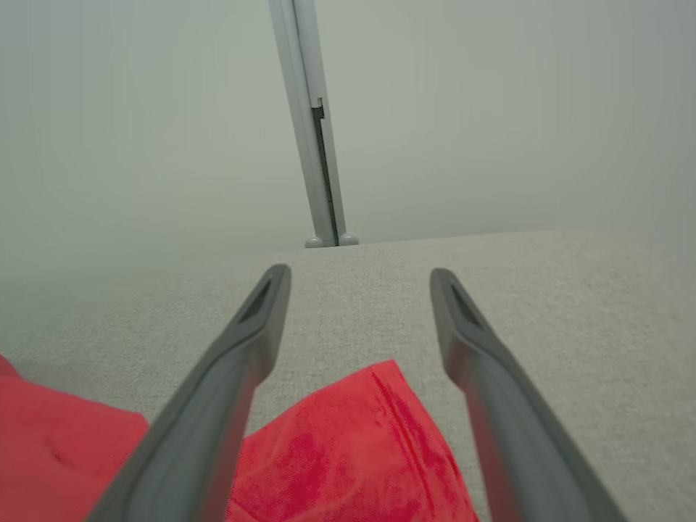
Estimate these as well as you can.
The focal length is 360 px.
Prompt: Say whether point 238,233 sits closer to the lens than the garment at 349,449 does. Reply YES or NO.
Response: NO.

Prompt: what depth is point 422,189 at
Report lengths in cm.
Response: 64.3 centimeters.

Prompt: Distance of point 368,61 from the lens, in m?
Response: 0.548 meters.

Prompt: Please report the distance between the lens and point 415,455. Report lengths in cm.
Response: 17.2 centimeters.

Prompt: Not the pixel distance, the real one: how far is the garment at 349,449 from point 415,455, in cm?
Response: 3.3 centimeters.

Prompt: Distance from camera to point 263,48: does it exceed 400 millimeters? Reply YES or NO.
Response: YES.

